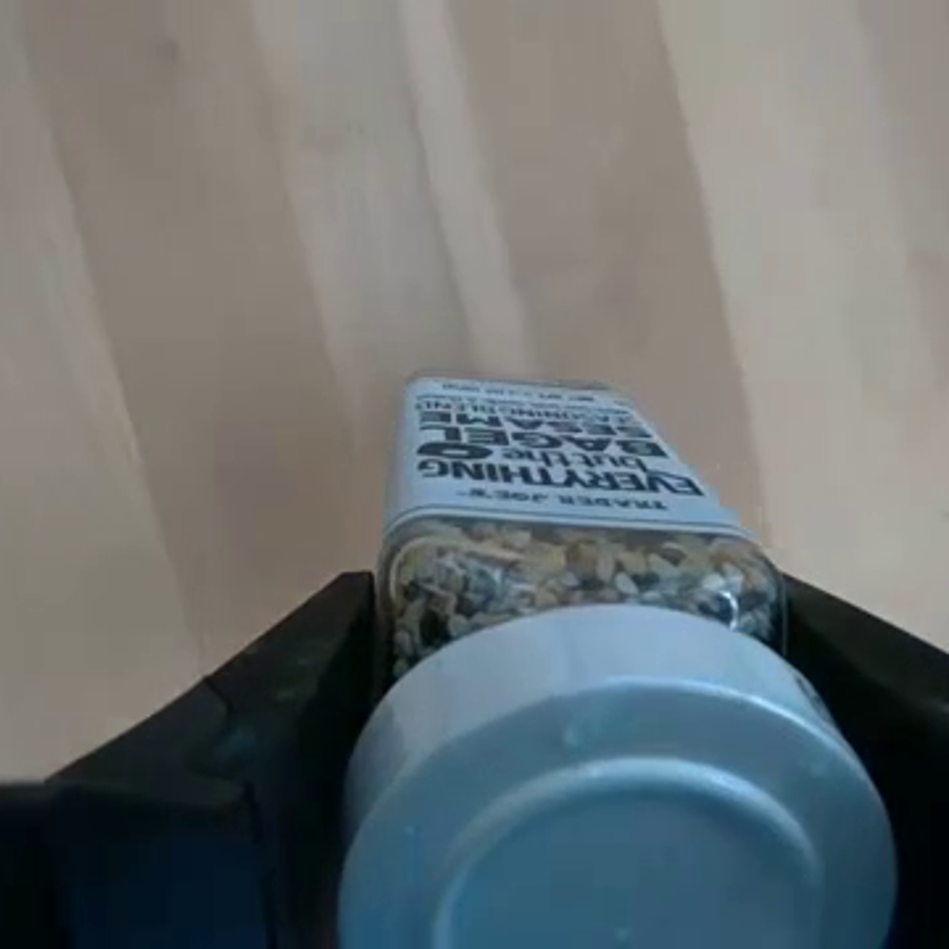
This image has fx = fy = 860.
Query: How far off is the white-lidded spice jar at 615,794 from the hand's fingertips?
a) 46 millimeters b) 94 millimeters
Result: a
